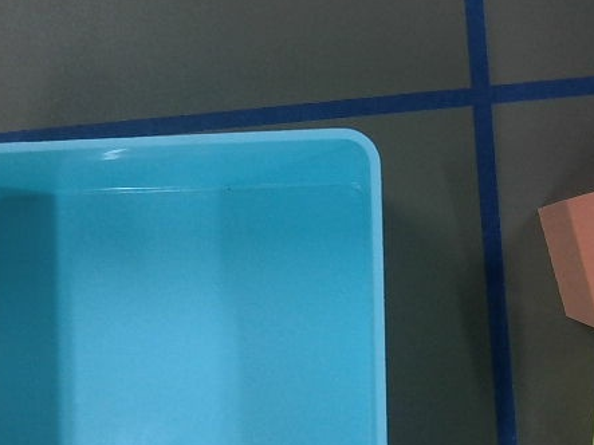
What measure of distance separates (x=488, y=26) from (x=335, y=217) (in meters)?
0.135

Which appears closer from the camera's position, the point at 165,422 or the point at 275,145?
the point at 275,145

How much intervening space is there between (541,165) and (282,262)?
152 mm

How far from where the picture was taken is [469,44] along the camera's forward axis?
0.343 meters

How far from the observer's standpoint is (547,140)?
33.5 centimetres

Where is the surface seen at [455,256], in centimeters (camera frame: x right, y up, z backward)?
(8.8, -1.9, -34.0)

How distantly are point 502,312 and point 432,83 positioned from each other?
0.435ft

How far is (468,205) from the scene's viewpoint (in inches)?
13.38

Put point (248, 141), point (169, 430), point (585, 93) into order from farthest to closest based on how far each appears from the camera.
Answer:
point (169, 430), point (585, 93), point (248, 141)

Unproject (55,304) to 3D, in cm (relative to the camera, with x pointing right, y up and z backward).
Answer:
(-14.1, -4.9, -37.2)

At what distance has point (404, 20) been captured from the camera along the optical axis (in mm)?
349

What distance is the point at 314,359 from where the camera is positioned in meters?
0.348

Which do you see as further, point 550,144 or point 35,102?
point 35,102

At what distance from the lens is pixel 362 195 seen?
1.134ft

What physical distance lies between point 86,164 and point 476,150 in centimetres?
20.2

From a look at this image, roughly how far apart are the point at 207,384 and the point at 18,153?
6.39 inches

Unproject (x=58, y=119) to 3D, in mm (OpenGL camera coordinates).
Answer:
(-141, 61, -379)

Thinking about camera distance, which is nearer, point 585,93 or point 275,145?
point 275,145

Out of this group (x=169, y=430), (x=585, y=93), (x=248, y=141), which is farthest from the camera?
(x=169, y=430)

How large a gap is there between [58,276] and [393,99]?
8.65 inches

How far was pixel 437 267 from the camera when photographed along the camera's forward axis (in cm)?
34.1

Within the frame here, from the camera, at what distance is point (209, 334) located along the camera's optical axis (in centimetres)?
35.7

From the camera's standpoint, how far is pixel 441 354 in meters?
0.339
